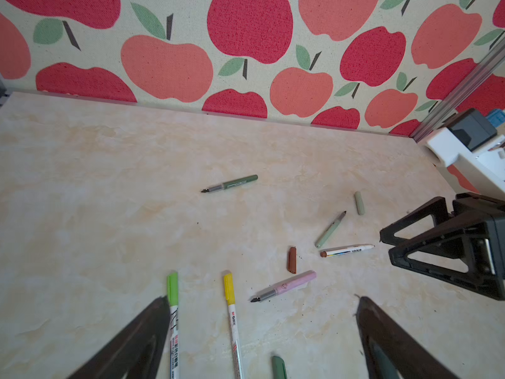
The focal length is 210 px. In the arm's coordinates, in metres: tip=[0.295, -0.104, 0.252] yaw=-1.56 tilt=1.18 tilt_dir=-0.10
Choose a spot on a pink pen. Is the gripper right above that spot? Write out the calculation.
Pink pen: pixel (310, 275)
Going straight down, the gripper lands at: (211, 353)
Offset right in the image ≈ 0.149 m
Offset up in the image ≈ 0.100 m
Image right, in the arm's axes = (cos(yaw), sin(yaw)) = (cos(-1.56), sin(-1.56)) = (0.011, -1.000)
Image up, in the arm's axes = (-sin(yaw), cos(yaw)) = (1.000, 0.011)
Move = offset right × image right + offset up × image up = 0.149 × (0.011, -1.000) + 0.100 × (1.000, 0.011) = (0.102, -0.148) m
Goal = tip + move = (0.295, -0.104) + (0.102, -0.148) = (0.397, -0.252) m
Distance to move = √(0.102² + (-0.148)²) = 0.180 m
Lined up (within 0.02 m)? 0.180 ≥ 0.02, so no
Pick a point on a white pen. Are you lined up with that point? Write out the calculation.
White pen: pixel (358, 248)
Going straight down, the gripper lands at: (211, 353)
Offset right in the image ≈ 0.263 m
Offset up in the image ≈ 0.158 m
Image right, in the arm's axes = (cos(yaw), sin(yaw)) = (cos(-1.56), sin(-1.56)) = (0.011, -1.000)
Image up, in the arm's axes = (-sin(yaw), cos(yaw)) = (1.000, 0.011)
Move = offset right × image right + offset up × image up = 0.263 × (0.011, -1.000) + 0.158 × (1.000, 0.011) = (0.161, -0.261) m
Goal = tip + move = (0.295, -0.104) + (0.161, -0.261) = (0.456, -0.365) m
Distance to move = √(0.161² + (-0.261)²) = 0.307 m
Lined up (within 0.02 m)? 0.307 ≥ 0.02, so no
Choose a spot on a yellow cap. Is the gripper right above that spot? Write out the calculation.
Yellow cap: pixel (228, 279)
Going straight down, the gripper lands at: (211, 353)
Offset right in the image ≈ 0.011 m
Offset up in the image ≈ 0.083 m
Image right, in the arm's axes = (cos(yaw), sin(yaw)) = (cos(-1.56), sin(-1.56)) = (0.011, -1.000)
Image up, in the arm's axes = (-sin(yaw), cos(yaw)) = (1.000, 0.011)
Move = offset right × image right + offset up × image up = 0.011 × (0.011, -1.000) + 0.083 × (1.000, 0.011) = (0.083, -0.010) m
Goal = tip + move = (0.295, -0.104) + (0.083, -0.010) = (0.378, -0.114) m
Distance to move = √(0.083² + (-0.010)²) = 0.084 m
Lined up (within 0.02 m)? 0.084 ≥ 0.02, so no
